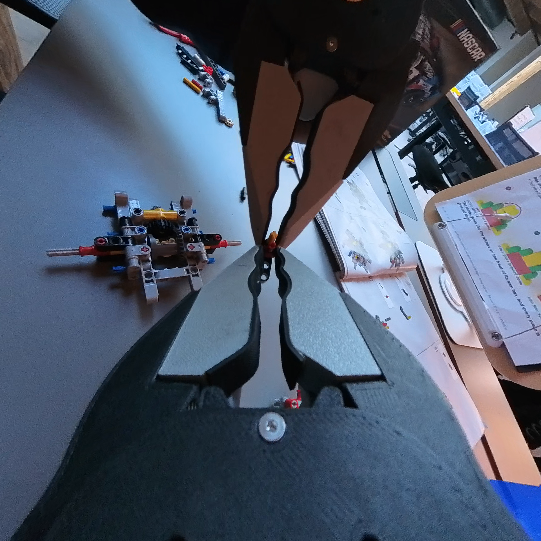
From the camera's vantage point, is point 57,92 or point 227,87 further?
point 227,87

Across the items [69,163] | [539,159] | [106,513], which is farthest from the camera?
[539,159]

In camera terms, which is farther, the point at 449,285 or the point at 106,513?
the point at 449,285

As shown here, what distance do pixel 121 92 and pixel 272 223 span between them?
8.08 inches

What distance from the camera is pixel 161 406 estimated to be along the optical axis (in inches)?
2.23

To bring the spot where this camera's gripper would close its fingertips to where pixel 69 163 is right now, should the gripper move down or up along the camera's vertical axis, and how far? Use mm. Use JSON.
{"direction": "up", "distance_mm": 71}

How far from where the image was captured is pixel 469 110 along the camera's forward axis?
11.517 feet

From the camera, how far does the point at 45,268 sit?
14.5 centimetres

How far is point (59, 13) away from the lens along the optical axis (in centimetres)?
24.9

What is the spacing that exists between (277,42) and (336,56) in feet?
0.10

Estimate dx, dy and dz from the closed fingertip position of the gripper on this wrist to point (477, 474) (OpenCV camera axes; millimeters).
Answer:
(42, 56, -107)

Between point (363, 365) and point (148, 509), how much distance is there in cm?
5.7

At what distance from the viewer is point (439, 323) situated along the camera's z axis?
0.42 meters

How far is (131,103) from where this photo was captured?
0.23 m

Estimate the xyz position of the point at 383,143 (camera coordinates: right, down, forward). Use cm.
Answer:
(33.3, -37.4, 66.7)

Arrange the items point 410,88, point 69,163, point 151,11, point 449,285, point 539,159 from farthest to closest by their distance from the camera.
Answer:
point 410,88
point 449,285
point 539,159
point 151,11
point 69,163

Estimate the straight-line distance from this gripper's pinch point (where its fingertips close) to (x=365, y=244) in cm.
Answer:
24.3

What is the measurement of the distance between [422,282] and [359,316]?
1.485 ft

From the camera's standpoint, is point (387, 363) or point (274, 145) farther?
point (274, 145)

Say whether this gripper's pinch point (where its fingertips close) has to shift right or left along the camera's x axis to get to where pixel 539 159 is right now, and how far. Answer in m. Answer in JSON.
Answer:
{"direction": "right", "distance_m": 0.442}

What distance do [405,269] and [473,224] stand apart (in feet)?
0.47

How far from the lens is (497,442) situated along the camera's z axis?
357 mm

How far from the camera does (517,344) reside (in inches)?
12.80

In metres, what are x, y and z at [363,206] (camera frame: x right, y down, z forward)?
(0.170, -0.116, 0.413)

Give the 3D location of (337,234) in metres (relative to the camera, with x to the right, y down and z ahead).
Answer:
(0.096, -0.051, 0.323)

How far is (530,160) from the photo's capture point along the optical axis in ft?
1.24

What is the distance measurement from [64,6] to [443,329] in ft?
2.31
